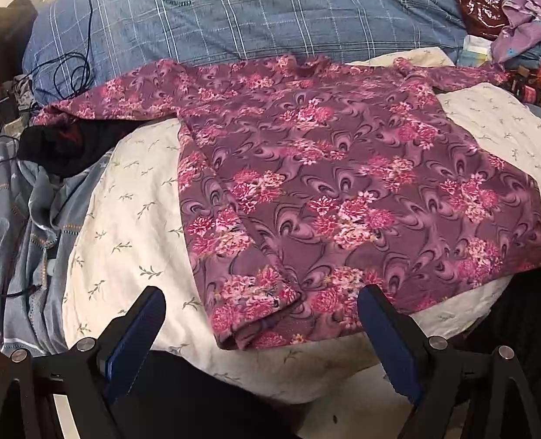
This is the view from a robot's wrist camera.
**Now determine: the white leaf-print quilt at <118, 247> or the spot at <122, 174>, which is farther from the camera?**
The spot at <122, 174>.

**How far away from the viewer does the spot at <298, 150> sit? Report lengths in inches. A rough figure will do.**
14 in.

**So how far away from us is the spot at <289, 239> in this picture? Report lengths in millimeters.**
279 mm.

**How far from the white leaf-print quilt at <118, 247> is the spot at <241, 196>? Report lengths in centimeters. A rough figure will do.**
17 cm.

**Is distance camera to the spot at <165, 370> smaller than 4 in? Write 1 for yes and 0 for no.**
0

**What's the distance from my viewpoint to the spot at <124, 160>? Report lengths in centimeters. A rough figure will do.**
44 cm.

